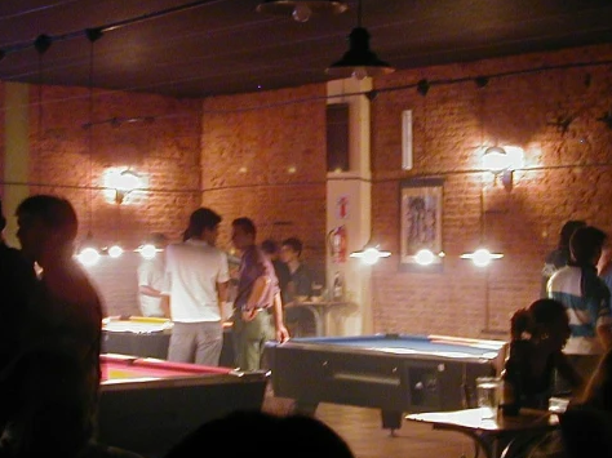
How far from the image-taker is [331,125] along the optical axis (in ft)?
46.0

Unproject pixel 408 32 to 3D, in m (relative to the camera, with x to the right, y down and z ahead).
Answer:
(0.90, -1.73, 10.84)

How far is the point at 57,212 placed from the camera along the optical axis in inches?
165

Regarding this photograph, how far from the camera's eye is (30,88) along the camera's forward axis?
1433 cm

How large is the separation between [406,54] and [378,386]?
4.38m

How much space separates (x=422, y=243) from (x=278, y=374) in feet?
13.0

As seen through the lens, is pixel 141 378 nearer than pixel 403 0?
Yes

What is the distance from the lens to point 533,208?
39.6ft

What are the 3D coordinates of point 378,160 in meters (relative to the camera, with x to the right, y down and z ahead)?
(0.80, -0.75, 13.64)

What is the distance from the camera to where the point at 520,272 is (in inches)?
481

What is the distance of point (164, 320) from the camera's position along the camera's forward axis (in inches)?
471

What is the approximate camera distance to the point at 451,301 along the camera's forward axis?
12.9 m

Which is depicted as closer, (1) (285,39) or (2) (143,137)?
(1) (285,39)

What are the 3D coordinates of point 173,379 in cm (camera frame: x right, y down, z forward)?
(-71, 81, 670)

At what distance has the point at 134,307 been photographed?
49.4 feet

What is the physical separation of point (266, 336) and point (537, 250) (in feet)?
10.5

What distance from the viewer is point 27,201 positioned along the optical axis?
13.9ft

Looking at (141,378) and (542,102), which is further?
(542,102)

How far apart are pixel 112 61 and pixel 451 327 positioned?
174 inches

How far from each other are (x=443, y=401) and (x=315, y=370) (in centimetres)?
128

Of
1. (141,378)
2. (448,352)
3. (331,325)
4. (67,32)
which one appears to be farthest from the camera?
(331,325)

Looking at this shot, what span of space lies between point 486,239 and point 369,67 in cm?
570

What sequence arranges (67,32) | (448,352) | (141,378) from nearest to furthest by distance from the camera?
(141,378) → (448,352) → (67,32)
